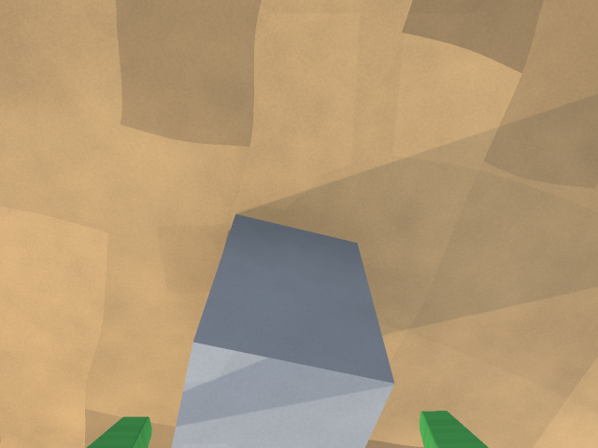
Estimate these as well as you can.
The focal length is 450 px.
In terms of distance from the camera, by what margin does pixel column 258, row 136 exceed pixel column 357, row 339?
roughly 4.1cm
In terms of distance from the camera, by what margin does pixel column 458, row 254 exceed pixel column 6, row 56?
roughly 3.2cm
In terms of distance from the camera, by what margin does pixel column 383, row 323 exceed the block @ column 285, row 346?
roughly 8.7cm
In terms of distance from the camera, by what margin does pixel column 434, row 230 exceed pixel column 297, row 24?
roughly 3.2cm
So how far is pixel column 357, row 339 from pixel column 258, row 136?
roughly 8.3cm
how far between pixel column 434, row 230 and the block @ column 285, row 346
roughly 9.4cm
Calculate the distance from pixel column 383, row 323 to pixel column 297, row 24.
roughly 12.9cm
